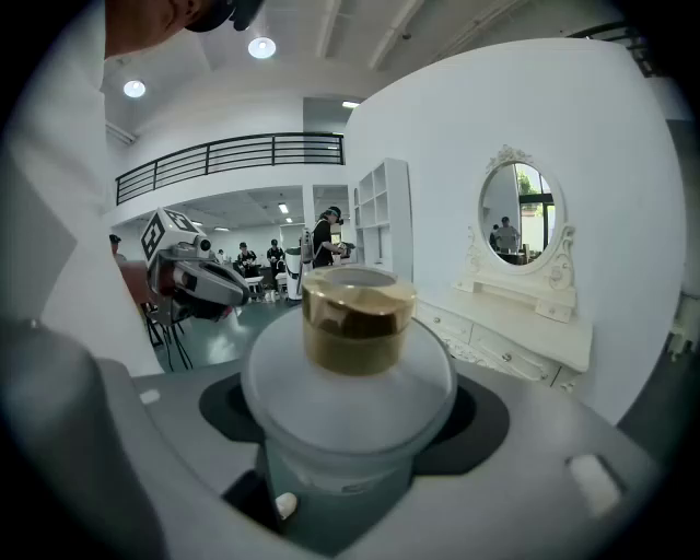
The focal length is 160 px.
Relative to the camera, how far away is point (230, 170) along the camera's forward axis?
8.493 ft

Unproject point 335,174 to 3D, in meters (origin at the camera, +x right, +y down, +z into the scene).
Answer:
(-0.334, -2.174, 3.125)

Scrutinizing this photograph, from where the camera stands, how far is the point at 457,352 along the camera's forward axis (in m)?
0.697

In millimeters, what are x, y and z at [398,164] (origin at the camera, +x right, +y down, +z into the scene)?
(469, -1125, 1416)

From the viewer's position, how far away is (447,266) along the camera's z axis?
123.8 centimetres

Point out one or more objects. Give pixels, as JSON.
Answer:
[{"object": "frosted white bottle", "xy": [347, 385]}, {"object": "gold cap", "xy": [359, 319]}]

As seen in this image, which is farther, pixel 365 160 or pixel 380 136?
pixel 365 160

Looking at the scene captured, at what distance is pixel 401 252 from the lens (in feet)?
5.236

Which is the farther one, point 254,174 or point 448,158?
point 254,174

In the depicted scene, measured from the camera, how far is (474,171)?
2.687ft

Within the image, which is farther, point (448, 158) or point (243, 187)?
point (243, 187)

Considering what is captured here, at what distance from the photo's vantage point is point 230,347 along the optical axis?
1729 mm

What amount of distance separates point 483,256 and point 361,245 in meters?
1.607

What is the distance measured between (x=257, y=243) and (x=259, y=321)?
12.999 ft

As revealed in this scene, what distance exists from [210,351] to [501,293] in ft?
9.454

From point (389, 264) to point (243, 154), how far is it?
144.79 inches

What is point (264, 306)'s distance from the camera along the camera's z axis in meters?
3.015

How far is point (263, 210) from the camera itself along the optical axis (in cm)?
445.2
